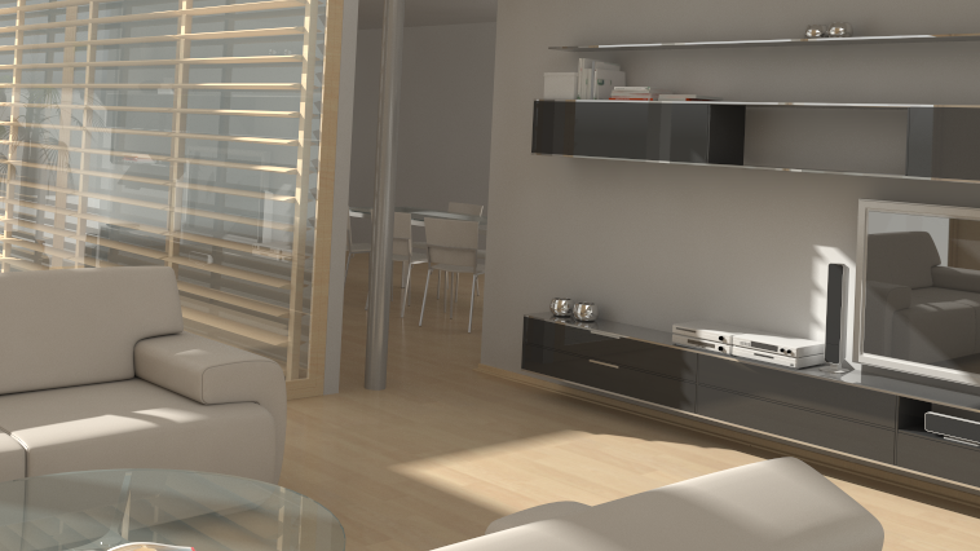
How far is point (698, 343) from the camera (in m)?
5.597
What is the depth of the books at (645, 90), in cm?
601.9
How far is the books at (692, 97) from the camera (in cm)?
579.6
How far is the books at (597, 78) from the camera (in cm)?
629.8
